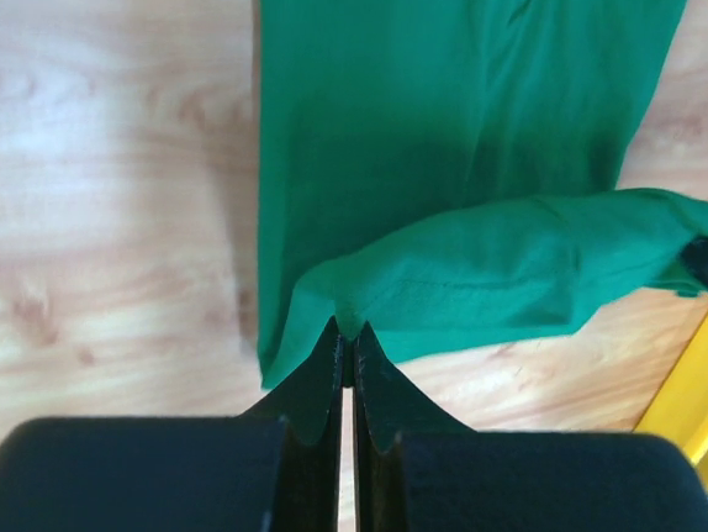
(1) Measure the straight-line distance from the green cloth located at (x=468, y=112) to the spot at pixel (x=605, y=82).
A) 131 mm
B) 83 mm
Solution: B
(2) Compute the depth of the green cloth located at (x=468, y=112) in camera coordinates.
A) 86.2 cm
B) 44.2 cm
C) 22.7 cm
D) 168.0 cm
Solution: C
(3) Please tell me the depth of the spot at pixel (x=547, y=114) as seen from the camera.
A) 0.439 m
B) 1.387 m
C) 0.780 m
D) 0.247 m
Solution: D
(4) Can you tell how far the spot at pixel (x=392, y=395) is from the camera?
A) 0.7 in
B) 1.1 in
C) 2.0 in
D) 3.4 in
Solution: D
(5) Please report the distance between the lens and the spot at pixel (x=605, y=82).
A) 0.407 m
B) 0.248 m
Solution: B
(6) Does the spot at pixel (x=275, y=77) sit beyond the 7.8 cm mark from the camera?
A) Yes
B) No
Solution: A
